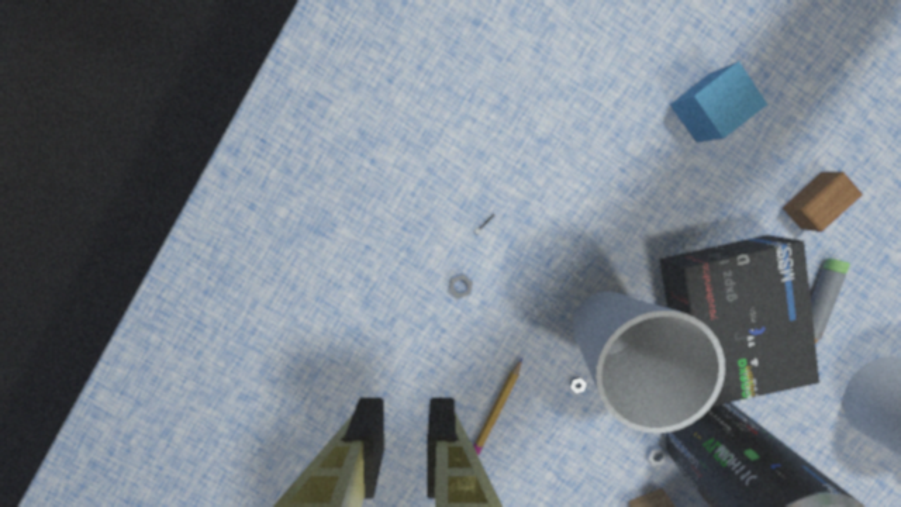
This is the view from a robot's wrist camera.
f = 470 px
Operator: What distance is the can near [748, 465] from the robot's fingertips? Round it. Spell it out.
Robot: twenty-seven centimetres
Operator: distance from fingertips to the nut near [579, 387]? Round it. Spell it out.
Robot: twenty-seven centimetres
Operator: Tell me how to nudge the arm so it's aiming right at the nut near [658, 458]. Round it. Spell it out.
Robot: right by eighteen centimetres; down by sixteen centimetres
Operator: How far does the cup near [648, 361] sit to either side of the jaws? Round it. Spell it out.
Robot: right by fifteen centimetres
Operator: Compared with the jaws, is the pencil near [497, 407] on the left or the right?
Robot: right
